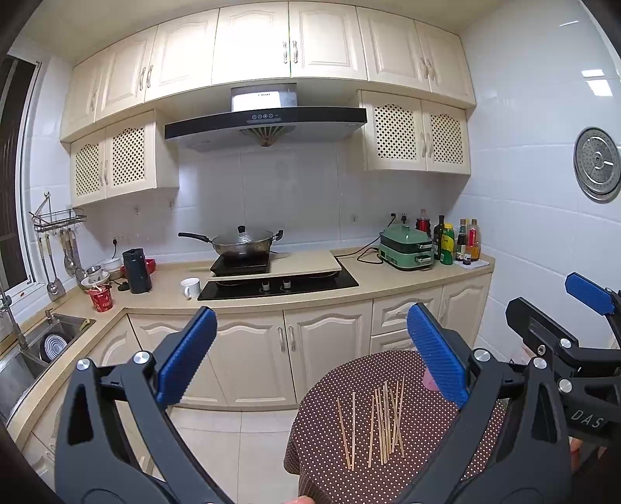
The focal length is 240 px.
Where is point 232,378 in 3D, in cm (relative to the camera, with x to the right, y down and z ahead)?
(-40.6, 72.1, 103.3)

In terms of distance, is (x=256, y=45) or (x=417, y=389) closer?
(x=417, y=389)

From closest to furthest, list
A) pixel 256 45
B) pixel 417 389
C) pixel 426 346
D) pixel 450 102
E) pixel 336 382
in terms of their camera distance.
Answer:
1. pixel 426 346
2. pixel 417 389
3. pixel 336 382
4. pixel 256 45
5. pixel 450 102

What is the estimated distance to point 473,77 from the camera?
97.4cm

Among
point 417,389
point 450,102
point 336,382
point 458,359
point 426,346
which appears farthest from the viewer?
point 450,102

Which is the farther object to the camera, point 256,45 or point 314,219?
point 314,219

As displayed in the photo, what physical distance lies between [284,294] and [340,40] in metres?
1.266

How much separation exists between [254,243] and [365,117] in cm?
76.6

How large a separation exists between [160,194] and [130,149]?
40.8 centimetres

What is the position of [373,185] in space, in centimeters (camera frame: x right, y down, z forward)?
(40.6, -34.6, 150.5)

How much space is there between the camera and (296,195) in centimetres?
146.2

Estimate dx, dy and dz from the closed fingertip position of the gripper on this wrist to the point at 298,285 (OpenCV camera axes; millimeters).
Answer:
(-61, 186, 995)

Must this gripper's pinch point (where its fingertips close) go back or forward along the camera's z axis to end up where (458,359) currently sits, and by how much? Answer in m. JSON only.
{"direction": "back", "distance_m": 0.060}

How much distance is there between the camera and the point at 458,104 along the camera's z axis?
3.566 ft

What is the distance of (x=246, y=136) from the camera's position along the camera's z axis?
109.4 centimetres

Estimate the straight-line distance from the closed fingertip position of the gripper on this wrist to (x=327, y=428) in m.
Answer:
0.537

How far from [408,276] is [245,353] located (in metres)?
0.881

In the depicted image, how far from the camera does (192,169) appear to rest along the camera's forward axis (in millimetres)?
1324

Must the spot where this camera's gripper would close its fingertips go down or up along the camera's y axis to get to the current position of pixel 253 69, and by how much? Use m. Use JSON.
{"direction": "up", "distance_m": 0.809}

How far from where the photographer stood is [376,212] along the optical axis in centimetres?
154.2

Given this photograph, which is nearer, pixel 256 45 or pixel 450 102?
pixel 256 45

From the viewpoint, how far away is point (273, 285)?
1120 millimetres

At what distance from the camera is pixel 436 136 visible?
117.4 cm

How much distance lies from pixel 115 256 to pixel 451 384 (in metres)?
1.982

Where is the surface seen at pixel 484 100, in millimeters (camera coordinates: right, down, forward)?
(1027, -821, 957)

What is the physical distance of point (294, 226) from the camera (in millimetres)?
1499

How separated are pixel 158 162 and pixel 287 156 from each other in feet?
2.517
